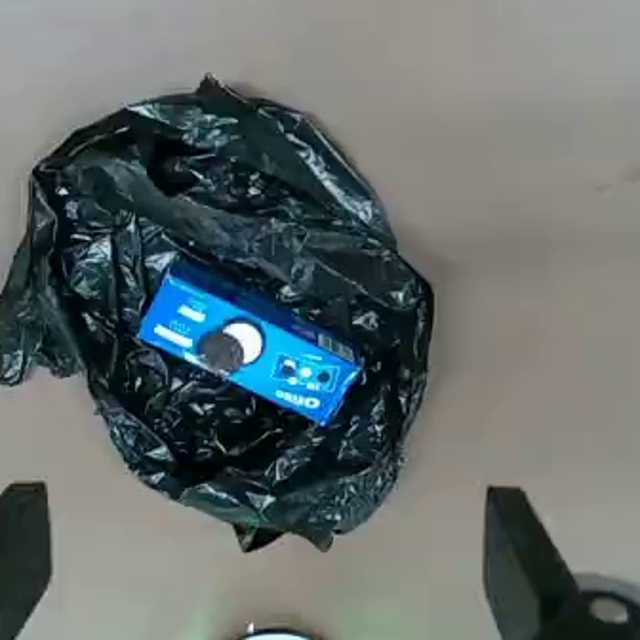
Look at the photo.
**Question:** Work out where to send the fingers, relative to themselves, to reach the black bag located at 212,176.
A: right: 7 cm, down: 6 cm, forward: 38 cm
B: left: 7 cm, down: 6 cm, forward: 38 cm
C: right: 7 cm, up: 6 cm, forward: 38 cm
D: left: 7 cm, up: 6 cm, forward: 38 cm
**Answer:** D

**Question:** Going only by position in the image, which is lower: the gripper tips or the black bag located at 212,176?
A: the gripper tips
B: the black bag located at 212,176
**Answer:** A

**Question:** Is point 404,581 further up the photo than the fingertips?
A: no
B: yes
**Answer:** A

